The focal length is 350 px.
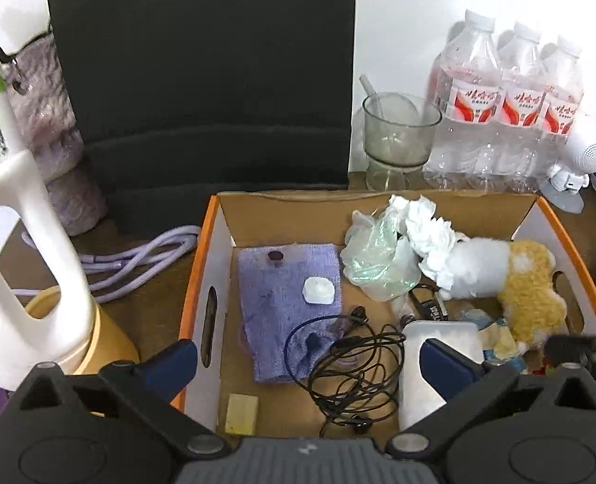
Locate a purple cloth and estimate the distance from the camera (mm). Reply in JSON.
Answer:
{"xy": [288, 303], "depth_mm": 290}

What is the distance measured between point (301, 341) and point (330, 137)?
167mm

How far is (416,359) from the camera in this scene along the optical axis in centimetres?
22.9

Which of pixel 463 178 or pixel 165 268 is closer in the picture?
pixel 165 268

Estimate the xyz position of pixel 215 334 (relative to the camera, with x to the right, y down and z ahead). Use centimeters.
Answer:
(-6.6, 7.3, 26.8)

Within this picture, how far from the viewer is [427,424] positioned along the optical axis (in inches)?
2.42

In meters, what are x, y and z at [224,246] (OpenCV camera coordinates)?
(-0.067, 0.004, 0.314)

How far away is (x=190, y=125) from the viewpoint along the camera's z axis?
282 millimetres

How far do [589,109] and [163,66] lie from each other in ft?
1.759

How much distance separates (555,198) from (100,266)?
58.5 centimetres

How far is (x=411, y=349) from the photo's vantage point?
236 mm

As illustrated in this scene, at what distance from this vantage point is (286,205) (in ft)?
1.033

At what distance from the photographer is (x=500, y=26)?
0.289 m

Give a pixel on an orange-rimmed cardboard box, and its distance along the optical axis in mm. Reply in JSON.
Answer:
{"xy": [199, 270], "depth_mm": 248}

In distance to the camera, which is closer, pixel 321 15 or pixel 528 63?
pixel 321 15

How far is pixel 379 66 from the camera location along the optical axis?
1.139 feet

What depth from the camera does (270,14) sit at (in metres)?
0.213

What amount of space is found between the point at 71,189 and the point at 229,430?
31.0 cm

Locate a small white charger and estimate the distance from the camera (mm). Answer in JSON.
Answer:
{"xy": [322, 290], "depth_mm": 301}
